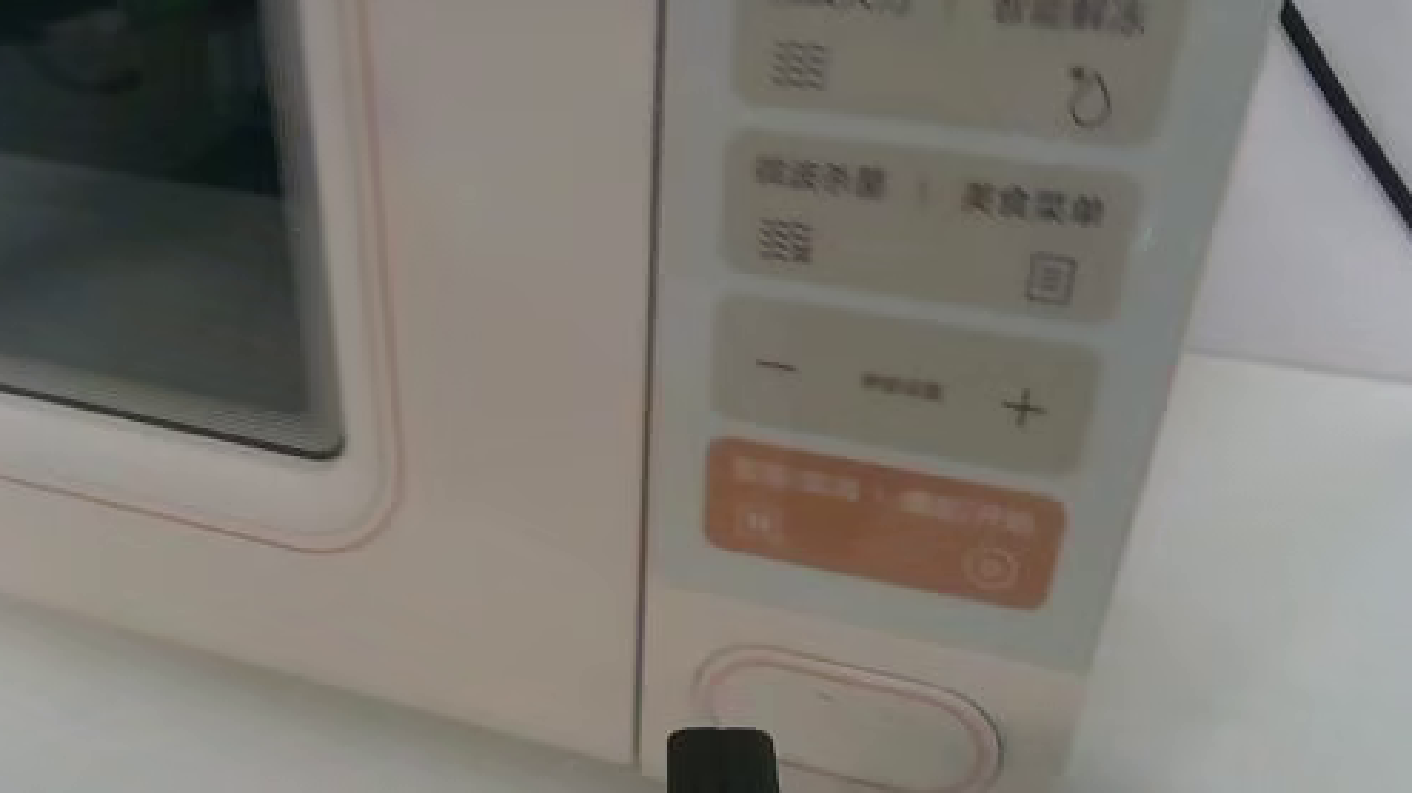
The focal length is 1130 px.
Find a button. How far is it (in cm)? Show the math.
Location: (854, 723)
Edges: (701, 690), (998, 759)
Apparent span = √((998 − 701)² + (759 − 690)²) = 305 px
Actual span ≈ 5.6 cm
Distance from the camera = focal length × actual span / apparent span = 1130 × 5.6 / 305 = 20.7 cm
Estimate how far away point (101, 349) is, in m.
0.237
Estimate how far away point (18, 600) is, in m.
0.299
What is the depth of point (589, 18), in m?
0.166
